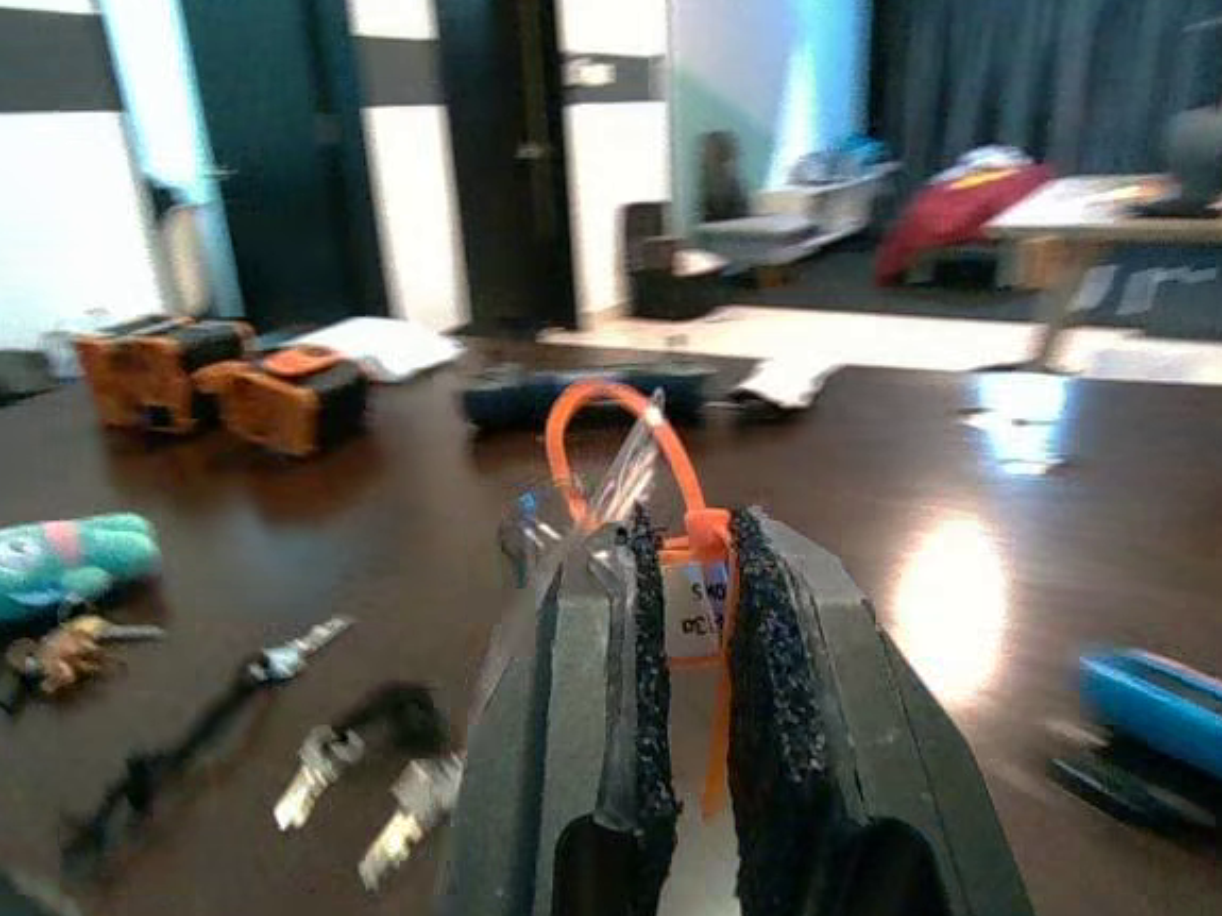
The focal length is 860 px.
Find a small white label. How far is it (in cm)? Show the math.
Location: (696, 591)
Endpoints: (694, 564), (694, 657)
Size in pixels = 657 - 564 = 93 px
Real size: about 1.2 cm
Depth = focal length * real size / size in pixels = 860 * 1.2 / 93 = 11.1 cm
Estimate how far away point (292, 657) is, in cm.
37.4
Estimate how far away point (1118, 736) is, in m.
0.291
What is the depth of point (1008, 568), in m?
0.404
